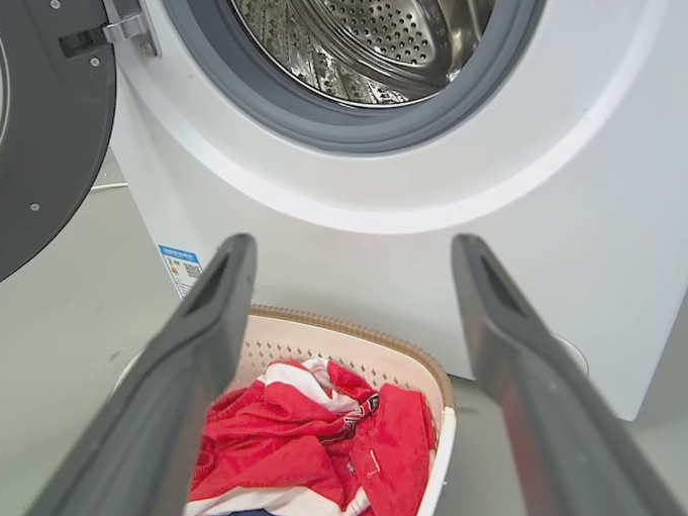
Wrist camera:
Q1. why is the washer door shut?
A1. it isn't, the door is open

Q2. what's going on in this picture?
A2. a gripper is reaching toward a basket of clothes in front of a white washing machine with its door open.

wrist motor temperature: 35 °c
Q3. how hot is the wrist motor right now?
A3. 35 °c

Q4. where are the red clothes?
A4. they're in the laundry basket.

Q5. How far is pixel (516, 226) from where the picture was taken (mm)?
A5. Approx. 428 millimetres.

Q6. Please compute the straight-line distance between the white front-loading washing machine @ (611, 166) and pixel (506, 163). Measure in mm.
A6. Approx. 80 millimetres.

